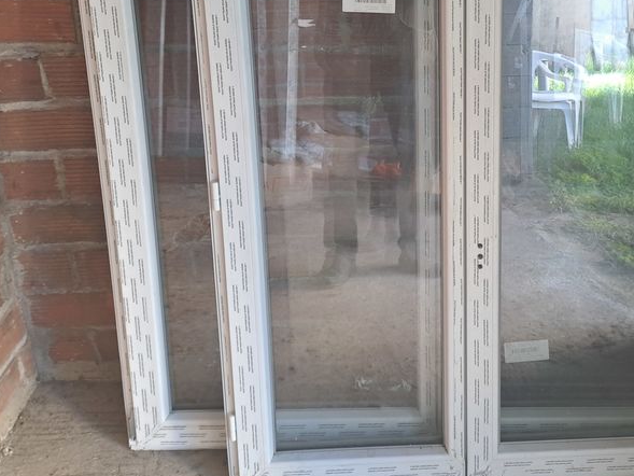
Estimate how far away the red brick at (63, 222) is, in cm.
186.1
